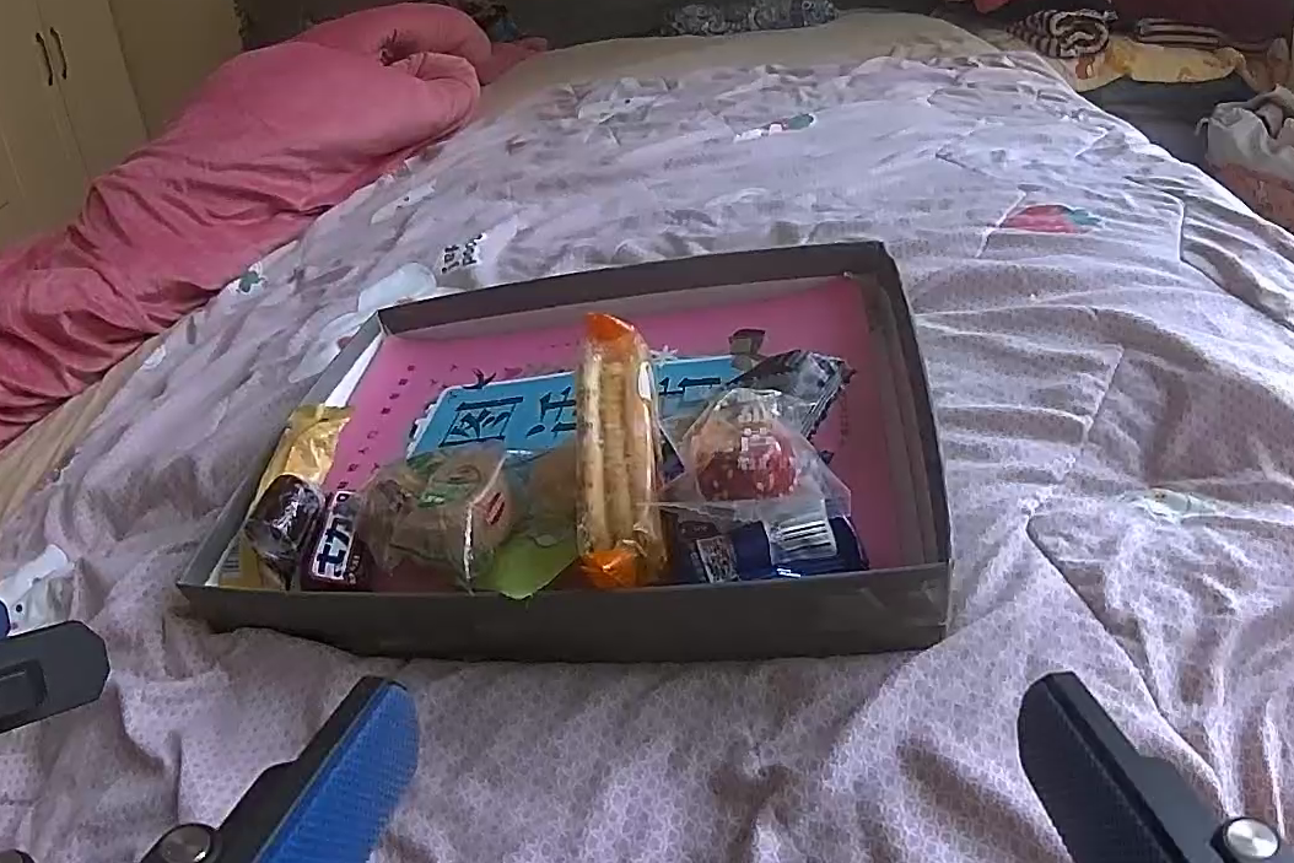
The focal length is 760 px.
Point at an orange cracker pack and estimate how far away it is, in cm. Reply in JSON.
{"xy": [615, 454], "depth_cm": 23.2}
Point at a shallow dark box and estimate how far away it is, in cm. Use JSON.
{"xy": [608, 620], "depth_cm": 22.5}
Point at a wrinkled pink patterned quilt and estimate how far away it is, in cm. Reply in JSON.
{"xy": [1160, 591], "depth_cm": 22.1}
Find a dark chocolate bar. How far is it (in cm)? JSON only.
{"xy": [333, 548], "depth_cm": 27.3}
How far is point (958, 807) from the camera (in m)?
0.178
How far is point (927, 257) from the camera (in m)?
0.425
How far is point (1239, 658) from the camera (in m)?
0.195
